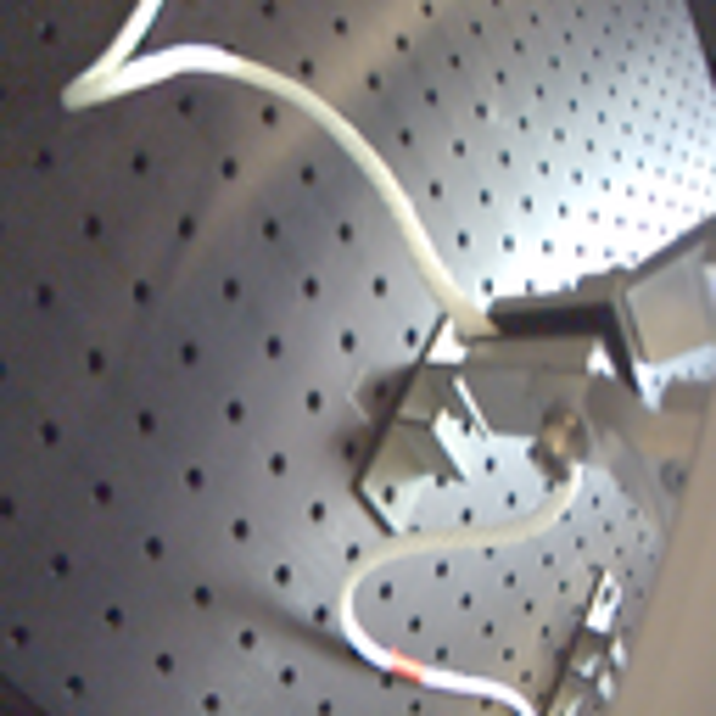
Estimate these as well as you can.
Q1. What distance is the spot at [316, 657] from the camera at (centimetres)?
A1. Approximately 24.3 cm.

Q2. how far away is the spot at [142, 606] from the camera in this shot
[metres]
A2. Roughly 0.199 m.

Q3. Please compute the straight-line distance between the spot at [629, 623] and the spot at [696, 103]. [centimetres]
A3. The distance is about 34.9 cm.

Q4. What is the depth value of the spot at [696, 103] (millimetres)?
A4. 461 mm from the camera.

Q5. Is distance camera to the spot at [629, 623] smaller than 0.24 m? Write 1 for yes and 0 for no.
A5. 0

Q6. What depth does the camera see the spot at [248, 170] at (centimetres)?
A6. That's 21.9 cm.

